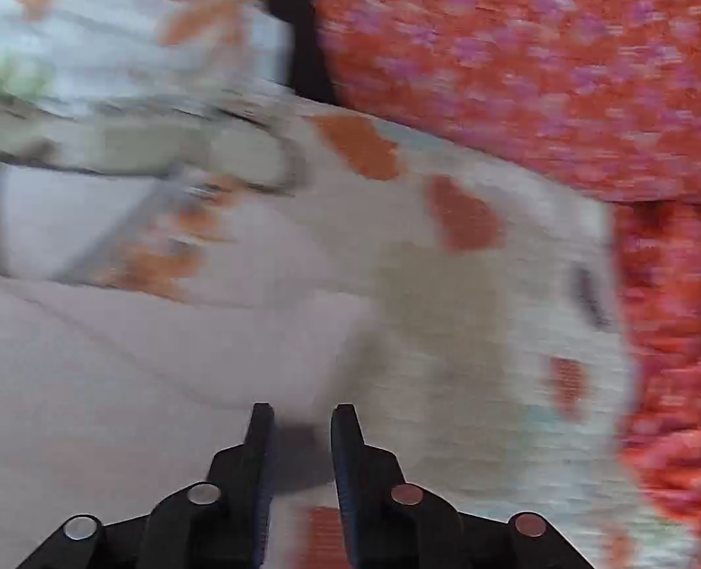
Give me the range from the camera to the point at (28, 200).
[A] 5 inches
[B] 3 inches
[C] 1 inch
[D] 10 inches
Answer: D
What's the depth to the point at (242, 228)?
[A] 11 inches
[B] 5 inches
Answer: A
Could you tell me how far apart the point at (261, 115) and the point at (98, 352) really are?
[A] 19 inches
[B] 10 inches
[C] 5 inches
[D] 36 inches
Answer: B
Let me know the depth of the point at (631, 334).
[A] 7 inches
[B] 15 inches
Answer: B
